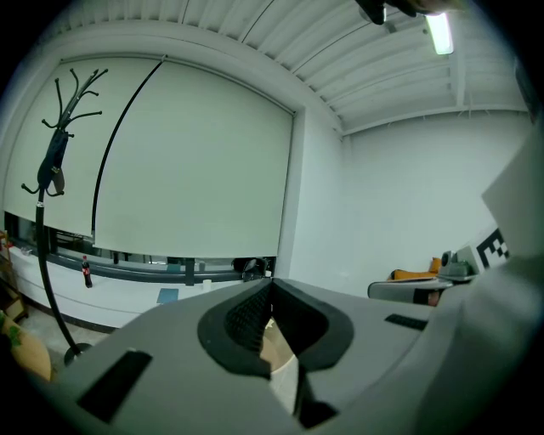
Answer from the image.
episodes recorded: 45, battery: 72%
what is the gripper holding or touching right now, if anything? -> there seems to be a pale, cream-coloured piece between the gripper's black jaws.
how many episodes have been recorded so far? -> 45 episodes
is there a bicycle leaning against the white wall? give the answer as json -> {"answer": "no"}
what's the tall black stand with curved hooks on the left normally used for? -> hanging coats, hats and bags
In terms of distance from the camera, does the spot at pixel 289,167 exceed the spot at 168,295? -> yes
